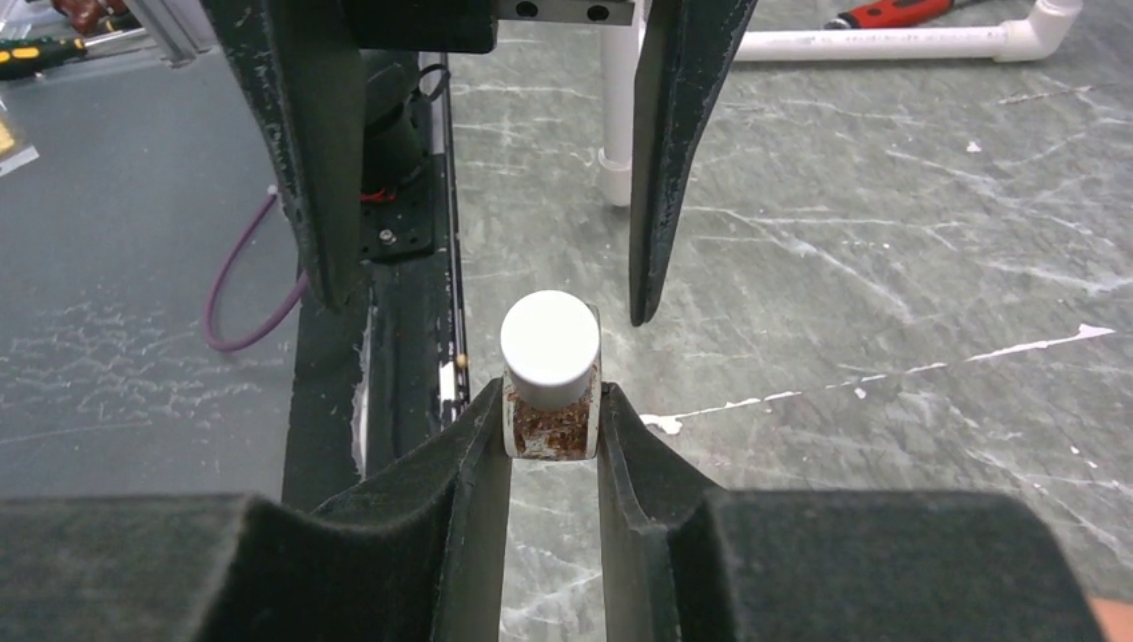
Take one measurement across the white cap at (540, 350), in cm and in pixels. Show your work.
True size ~ 1.5 cm
Endpoints: (503, 350), (597, 350)
Apparent size = 597 - 503 = 94 px
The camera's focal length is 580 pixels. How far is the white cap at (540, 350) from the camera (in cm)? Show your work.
Distance from the camera = focal length * true size / apparent size = 580 * 1.5 / 94 = 9.3 cm
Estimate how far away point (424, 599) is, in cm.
6.4
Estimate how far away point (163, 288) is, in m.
0.479
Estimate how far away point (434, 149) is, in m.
0.536
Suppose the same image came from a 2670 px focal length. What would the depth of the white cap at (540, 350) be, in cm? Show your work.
Distance from the camera = focal length * true size / apparent size = 2670 * 1.5 / 94 = 42.6 cm
